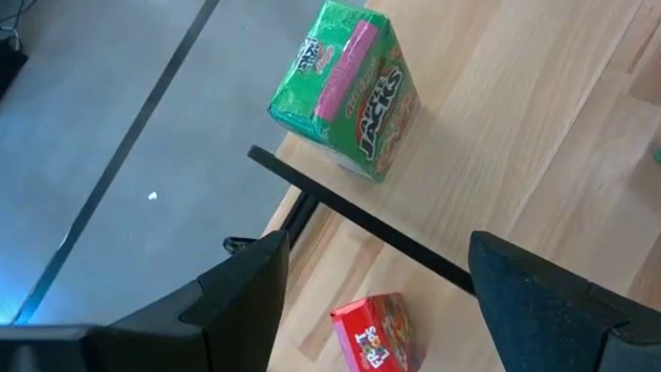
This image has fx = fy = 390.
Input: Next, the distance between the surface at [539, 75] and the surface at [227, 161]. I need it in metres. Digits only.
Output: 1.43
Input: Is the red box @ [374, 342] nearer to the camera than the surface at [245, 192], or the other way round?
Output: red box @ [374, 342]
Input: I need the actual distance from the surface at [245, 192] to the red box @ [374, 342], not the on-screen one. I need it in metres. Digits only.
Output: 1.29
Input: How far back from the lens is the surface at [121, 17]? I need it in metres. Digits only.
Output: 1.98
